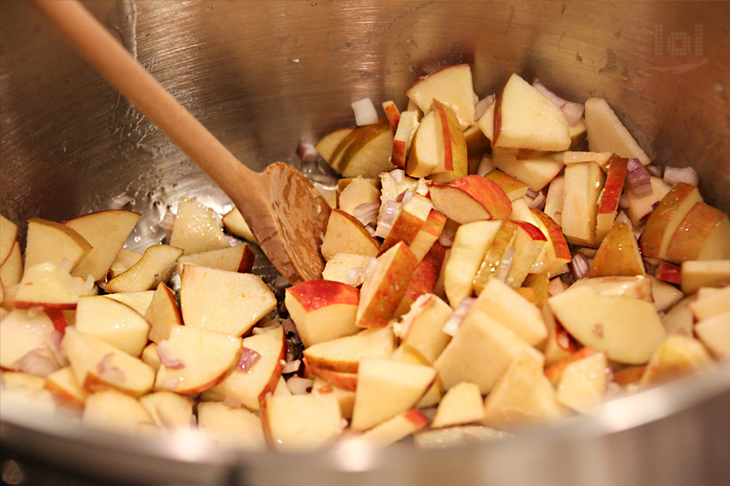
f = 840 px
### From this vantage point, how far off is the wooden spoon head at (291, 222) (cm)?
33.1 centimetres

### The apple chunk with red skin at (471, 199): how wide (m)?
0.017 metres

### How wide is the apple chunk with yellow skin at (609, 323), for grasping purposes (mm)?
19 millimetres

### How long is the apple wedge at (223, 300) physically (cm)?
3.5 centimetres

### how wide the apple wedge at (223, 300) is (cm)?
2.2 centimetres

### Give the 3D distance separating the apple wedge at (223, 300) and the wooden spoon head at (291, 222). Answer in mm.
43 millimetres

